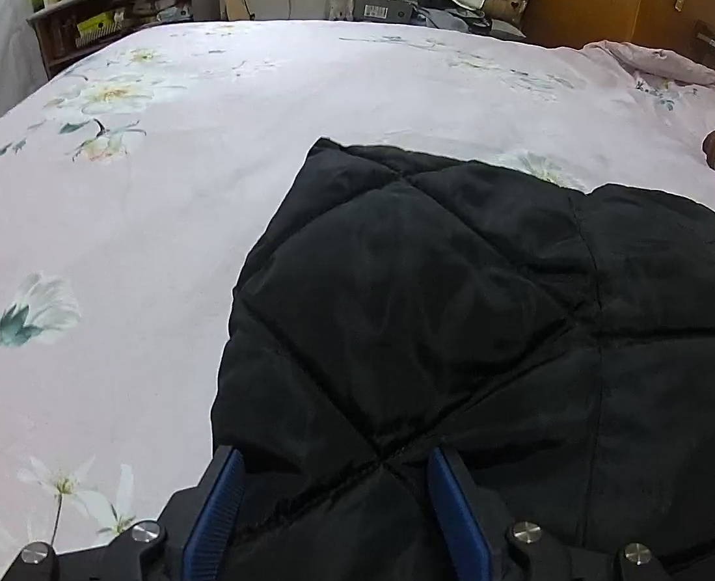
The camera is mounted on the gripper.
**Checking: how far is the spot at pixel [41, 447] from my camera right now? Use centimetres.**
13 cm

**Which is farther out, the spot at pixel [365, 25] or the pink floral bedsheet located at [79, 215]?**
the spot at pixel [365, 25]

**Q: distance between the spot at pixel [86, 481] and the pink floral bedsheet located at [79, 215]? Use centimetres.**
20 cm

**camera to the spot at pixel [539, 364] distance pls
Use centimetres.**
12 cm

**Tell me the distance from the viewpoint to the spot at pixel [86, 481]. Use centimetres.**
13 cm

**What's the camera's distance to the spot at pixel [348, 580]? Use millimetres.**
83 mm

